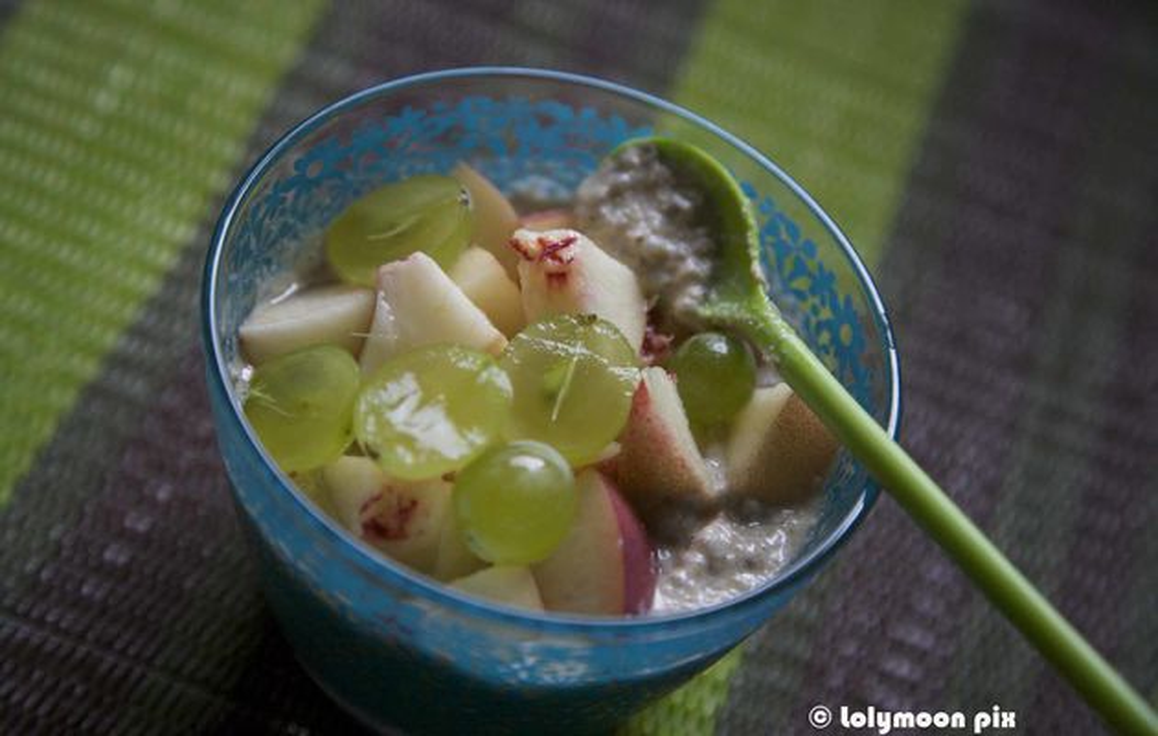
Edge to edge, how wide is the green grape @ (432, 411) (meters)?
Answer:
Around 0.019 meters across.
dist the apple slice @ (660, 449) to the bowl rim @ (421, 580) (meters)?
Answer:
Around 0.045 meters.
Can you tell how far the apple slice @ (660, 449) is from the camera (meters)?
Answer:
I'd estimate 0.273 meters.
